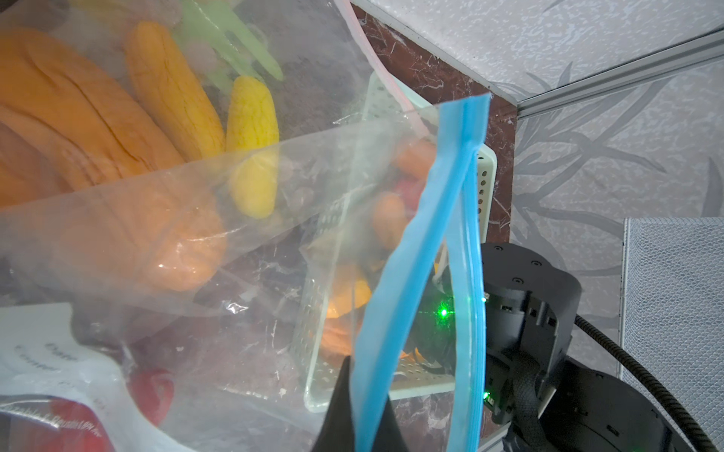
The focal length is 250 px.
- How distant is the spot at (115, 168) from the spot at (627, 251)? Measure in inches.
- Just about 24.6in.
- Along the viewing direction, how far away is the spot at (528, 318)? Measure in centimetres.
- Its depth is about 15.5cm.
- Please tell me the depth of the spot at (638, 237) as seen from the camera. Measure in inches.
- Depth: 15.8in.
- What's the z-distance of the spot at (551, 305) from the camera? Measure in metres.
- Depth: 0.144m.
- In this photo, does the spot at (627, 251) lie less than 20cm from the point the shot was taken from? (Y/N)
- N
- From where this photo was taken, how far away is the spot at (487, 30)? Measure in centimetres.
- 43.5cm, roughly.
